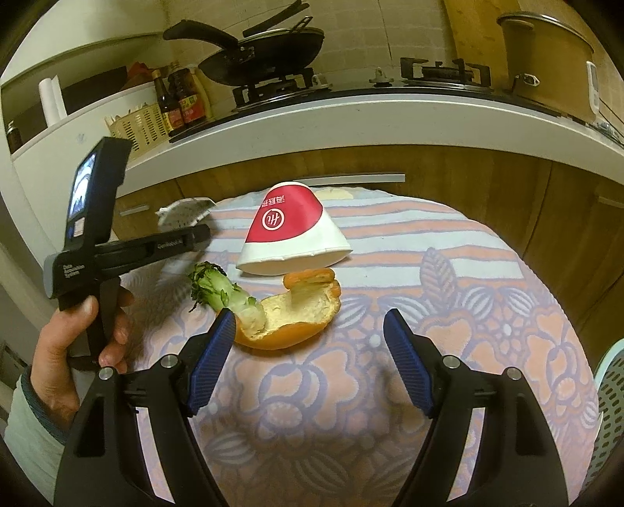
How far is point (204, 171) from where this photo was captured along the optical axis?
0.332 meters

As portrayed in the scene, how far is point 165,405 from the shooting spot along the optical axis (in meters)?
0.050

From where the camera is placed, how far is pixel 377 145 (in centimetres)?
24.8

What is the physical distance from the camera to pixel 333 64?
59.9 cm

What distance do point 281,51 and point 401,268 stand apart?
467 millimetres

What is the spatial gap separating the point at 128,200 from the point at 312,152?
1.437ft

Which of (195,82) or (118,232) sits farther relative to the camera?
(195,82)

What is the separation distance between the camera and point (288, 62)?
0.391 metres

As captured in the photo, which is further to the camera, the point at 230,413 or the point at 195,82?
the point at 195,82

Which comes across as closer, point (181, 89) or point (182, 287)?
point (182, 287)

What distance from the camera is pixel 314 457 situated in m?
0.098

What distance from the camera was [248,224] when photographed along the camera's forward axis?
0.876 feet

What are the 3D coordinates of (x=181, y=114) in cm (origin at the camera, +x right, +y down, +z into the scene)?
(-45.5, -48.7, 63.7)

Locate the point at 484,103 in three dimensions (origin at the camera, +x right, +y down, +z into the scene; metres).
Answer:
(0.203, -0.178, 0.184)

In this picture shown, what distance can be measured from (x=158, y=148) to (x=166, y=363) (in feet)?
1.876

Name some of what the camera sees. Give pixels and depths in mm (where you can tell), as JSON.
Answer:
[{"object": "pale perforated basket", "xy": [610, 394]}, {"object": "green vegetable stalk", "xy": [218, 289], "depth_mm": 174}, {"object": "striped floral cloth", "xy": [449, 304], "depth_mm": 145}, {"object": "orange peel", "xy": [296, 312], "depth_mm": 141}]

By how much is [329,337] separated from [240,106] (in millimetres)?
613

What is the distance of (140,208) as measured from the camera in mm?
419
